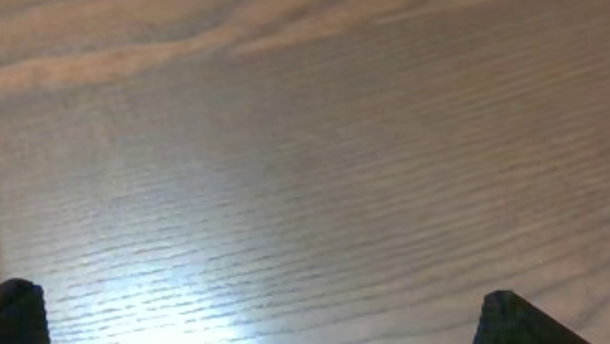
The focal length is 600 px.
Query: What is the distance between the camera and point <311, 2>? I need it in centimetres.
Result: Point <311, 2> sits about 30.1 cm away.
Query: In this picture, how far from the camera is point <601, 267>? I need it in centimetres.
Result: Maybe 33.1 cm.
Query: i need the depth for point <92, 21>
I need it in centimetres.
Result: I'd estimate 29.7 cm.
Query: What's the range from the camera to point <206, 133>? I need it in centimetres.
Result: Somewhere near 31.0 cm.
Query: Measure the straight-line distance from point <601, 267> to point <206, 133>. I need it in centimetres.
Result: Around 21.9 cm, point to point.
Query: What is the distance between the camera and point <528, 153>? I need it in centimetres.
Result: Point <528, 153> sits about 31.9 cm away.
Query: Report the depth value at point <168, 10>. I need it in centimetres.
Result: 29.8 cm from the camera.
